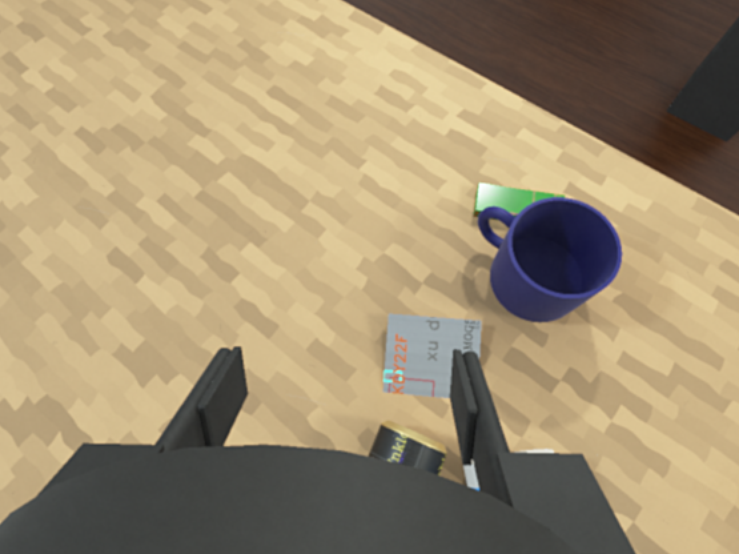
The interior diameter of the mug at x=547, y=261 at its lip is 7.6 cm.
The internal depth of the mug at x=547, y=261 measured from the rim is 6.6 cm.
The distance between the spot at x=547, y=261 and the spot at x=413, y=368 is 15.5 cm.
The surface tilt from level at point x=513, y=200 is 0 deg.
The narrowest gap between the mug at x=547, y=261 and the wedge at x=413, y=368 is 2.8 cm.
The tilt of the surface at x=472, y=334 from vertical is 75 deg.
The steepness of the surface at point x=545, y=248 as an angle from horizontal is 1 deg.
